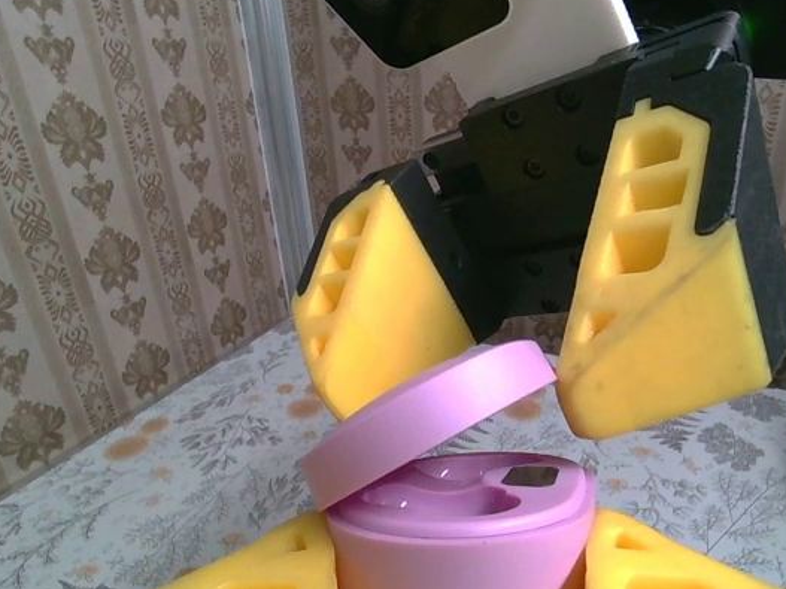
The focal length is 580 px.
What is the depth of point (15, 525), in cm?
49.0
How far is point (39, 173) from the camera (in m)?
0.551
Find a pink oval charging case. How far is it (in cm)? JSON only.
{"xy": [460, 547], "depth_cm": 6.8}
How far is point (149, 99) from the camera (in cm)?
64.7
